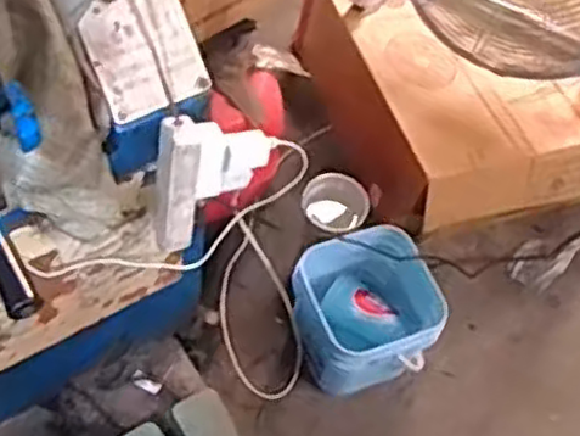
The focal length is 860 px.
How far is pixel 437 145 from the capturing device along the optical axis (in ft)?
5.118

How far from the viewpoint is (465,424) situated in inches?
58.59

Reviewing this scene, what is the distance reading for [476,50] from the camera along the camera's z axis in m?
1.568

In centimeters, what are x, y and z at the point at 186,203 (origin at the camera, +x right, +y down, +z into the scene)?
(-12.3, -1.7, 102.0)

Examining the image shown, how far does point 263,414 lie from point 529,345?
51.4 centimetres

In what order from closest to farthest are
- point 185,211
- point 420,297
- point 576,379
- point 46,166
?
point 46,166 < point 185,211 < point 420,297 < point 576,379

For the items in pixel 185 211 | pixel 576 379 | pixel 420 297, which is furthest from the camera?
pixel 576 379

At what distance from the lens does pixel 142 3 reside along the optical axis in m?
0.959

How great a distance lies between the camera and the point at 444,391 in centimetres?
150.9

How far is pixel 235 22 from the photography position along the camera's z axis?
1.485m

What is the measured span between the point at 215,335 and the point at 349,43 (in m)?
0.640

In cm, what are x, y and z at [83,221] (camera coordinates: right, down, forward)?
(-24.1, 0.4, 99.2)

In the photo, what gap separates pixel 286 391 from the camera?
1478 millimetres

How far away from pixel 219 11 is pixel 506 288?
2.428 feet

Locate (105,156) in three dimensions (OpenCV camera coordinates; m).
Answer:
(-0.213, -0.071, 0.980)

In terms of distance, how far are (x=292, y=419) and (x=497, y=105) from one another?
68.2cm

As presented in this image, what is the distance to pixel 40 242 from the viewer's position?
39.32 inches

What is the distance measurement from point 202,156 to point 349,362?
0.518 metres

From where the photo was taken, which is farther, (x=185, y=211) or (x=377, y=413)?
(x=377, y=413)

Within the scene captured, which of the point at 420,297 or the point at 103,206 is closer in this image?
the point at 103,206

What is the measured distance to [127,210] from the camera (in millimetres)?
1056

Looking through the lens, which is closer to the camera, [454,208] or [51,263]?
[51,263]

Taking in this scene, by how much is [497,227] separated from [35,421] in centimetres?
95.3
